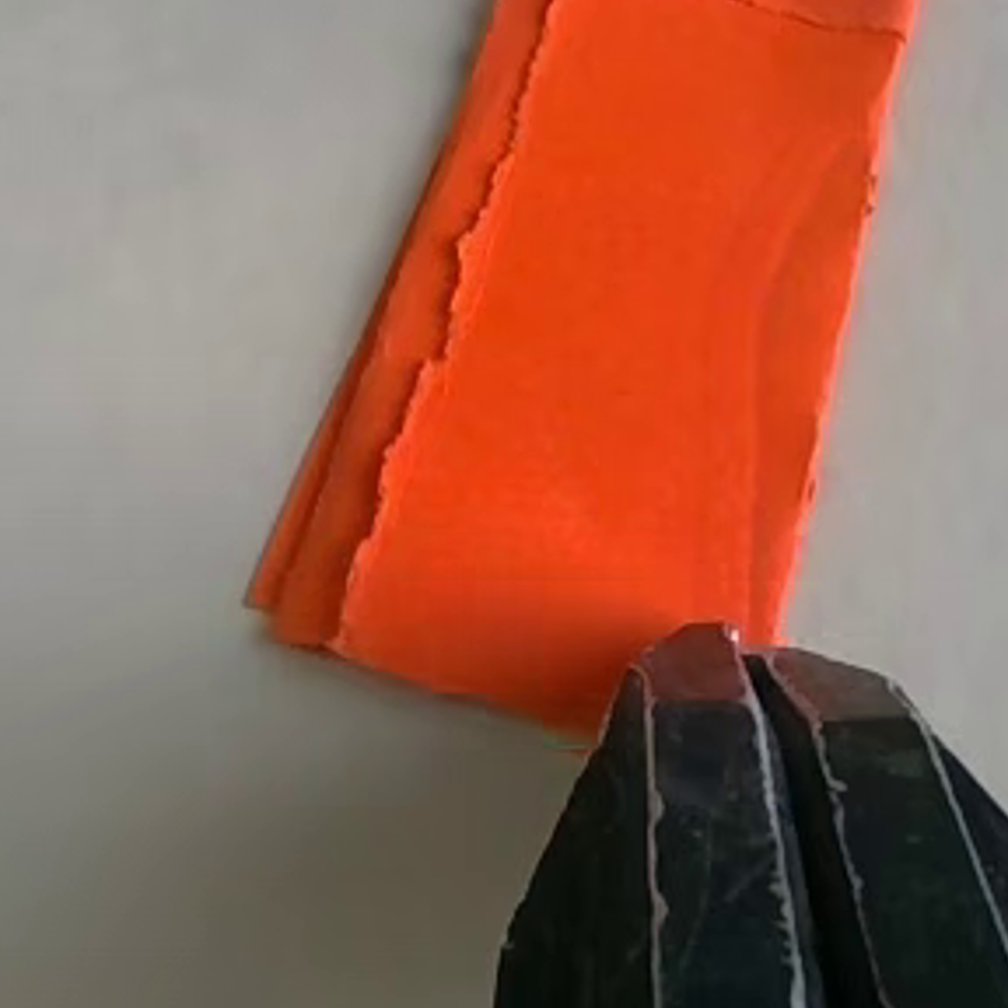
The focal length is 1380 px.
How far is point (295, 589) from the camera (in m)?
0.112
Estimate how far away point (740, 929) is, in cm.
6.3
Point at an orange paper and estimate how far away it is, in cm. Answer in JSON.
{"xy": [565, 453], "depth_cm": 11.5}
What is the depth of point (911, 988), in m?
0.062
